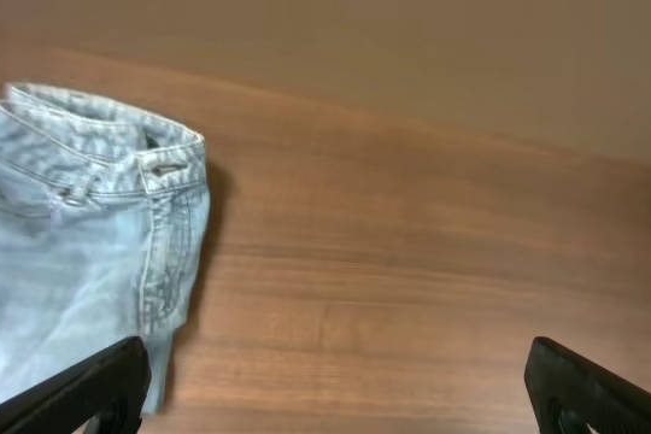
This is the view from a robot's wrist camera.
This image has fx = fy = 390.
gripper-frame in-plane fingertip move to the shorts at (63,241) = left 24.3 centimeters, down 9.6 centimeters
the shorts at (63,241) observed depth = 34.0 centimeters
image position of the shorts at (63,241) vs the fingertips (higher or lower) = higher
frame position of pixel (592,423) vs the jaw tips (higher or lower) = lower
